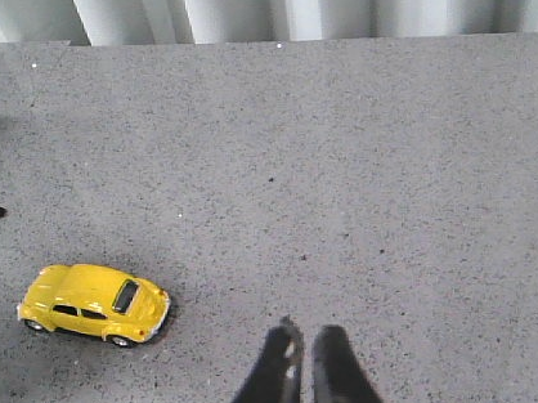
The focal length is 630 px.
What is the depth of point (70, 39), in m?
0.755
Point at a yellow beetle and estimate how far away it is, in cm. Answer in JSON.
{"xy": [95, 300], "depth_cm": 43.1}
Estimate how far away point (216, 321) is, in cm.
45.4
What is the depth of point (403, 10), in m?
0.666
